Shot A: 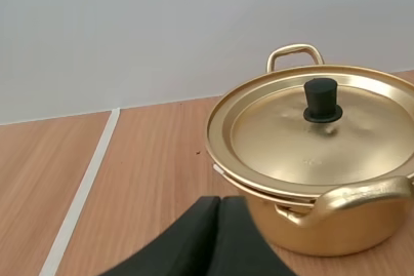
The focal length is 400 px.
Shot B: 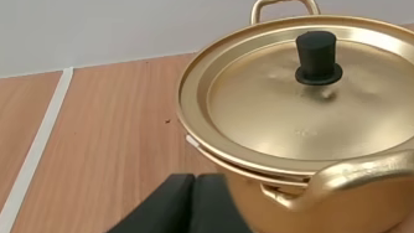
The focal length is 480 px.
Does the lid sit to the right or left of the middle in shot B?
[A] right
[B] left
[A]
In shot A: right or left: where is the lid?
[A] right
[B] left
[A]
